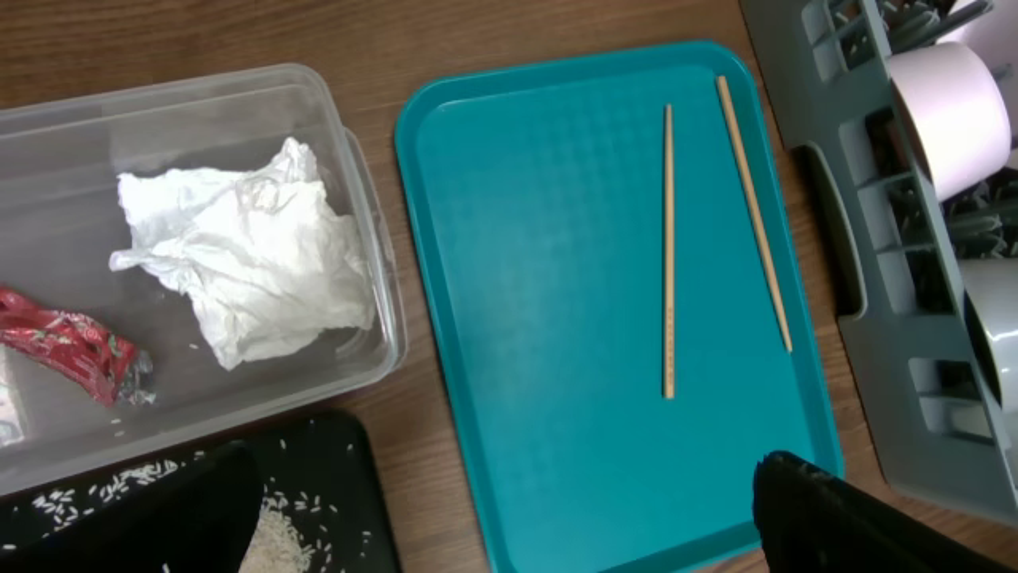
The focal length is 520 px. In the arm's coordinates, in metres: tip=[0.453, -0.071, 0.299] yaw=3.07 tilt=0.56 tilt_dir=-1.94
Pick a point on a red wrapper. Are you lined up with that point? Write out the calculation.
Red wrapper: at (61, 339)
Going straight down, the gripper lands at: (436, 362)
Offset right in the picture: about -0.237 m
Offset up in the picture: about 0.016 m
Picture right, in the arm's axes = (cos(yaw), sin(yaw)) = (cos(3.07), sin(3.07)) = (-0.997, 0.072)
Picture up, in the arm's axes = (-sin(yaw), cos(yaw)) = (-0.072, -0.997)
Move = offset right * picture right + offset up * picture up = -0.237 * (-0.997, 0.072) + 0.016 * (-0.072, -0.997) = (0.235, -0.033) m
Target = tip + move = (0.453, -0.071) + (0.235, -0.033) = (0.688, -0.104) m
Length of the move = sqrt(0.235^2 + (-0.033)^2) = 0.237 m
Lined up (within 0.02 m)? 0.237 >= 0.02, so no
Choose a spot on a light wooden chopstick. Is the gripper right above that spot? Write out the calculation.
Light wooden chopstick: at (722, 81)
Going straight down, the gripper lands at: (436, 362)
Offset right in the picture: about 0.239 m
Offset up in the picture: about 0.239 m
Picture right, in the arm's axes = (cos(yaw), sin(yaw)) = (cos(3.07), sin(3.07)) = (-0.997, 0.072)
Picture up, in the arm's axes = (-sin(yaw), cos(yaw)) = (-0.072, -0.997)
Move = offset right * picture right + offset up * picture up = 0.239 * (-0.997, 0.072) + 0.239 * (-0.072, -0.997) = (-0.255, -0.221) m
Target = tip + move = (0.453, -0.071) + (-0.255, -0.221) = (0.198, -0.292) m
Length of the move = sqrt((-0.255)^2 + (-0.221)^2) = 0.337 m
Lined up (within 0.02 m)? 0.337 >= 0.02, so no
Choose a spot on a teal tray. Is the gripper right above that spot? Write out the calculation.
Teal tray: at (610, 470)
Going straight down, the gripper lands at: (436, 362)
Offset right in the picture: about 0.137 m
Offset up in the picture: about -0.085 m
Picture right, in the arm's axes = (cos(yaw), sin(yaw)) = (cos(3.07), sin(3.07)) = (-0.997, 0.072)
Picture up, in the arm's axes = (-sin(yaw), cos(yaw)) = (-0.072, -0.997)
Move = offset right * picture right + offset up * picture up = 0.137 * (-0.997, 0.072) + (-0.085) * (-0.072, -0.997) = (-0.130, 0.095) m
Target = tip + move = (0.453, -0.071) + (-0.130, 0.095) = (0.323, 0.024) m
Length of the move = sqrt((-0.130)^2 + 0.095^2) = 0.161 m
Lined up (within 0.02 m)? 0.161 >= 0.02, so no
